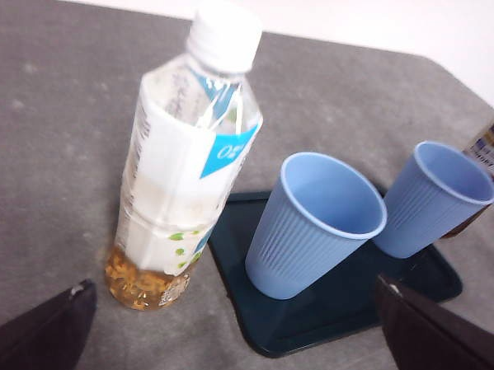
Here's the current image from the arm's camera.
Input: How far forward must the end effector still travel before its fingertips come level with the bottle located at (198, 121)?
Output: Roughly 6.3 cm ahead of the tips.
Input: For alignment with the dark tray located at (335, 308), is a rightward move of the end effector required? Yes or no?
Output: yes
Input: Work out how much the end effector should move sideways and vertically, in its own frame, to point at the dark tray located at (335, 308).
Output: Move 8.6 cm to the right and 13.6 cm down.
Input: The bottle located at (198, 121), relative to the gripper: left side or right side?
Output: Left!
